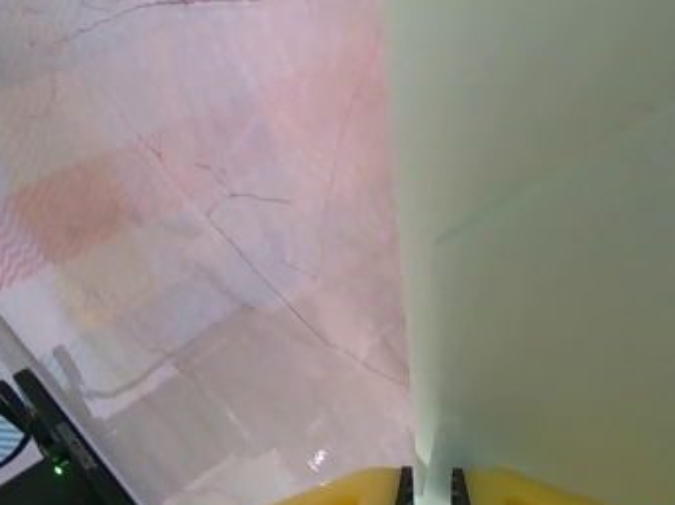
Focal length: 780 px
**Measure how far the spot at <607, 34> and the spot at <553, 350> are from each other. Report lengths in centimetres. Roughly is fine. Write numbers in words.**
Three centimetres.

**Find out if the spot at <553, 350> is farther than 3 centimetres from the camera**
Yes.

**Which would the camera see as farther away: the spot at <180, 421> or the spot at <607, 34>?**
The spot at <180, 421>.

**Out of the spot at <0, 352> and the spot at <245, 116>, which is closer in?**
The spot at <245, 116>.

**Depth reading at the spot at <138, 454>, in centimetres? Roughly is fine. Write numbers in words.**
Thirty-three centimetres.

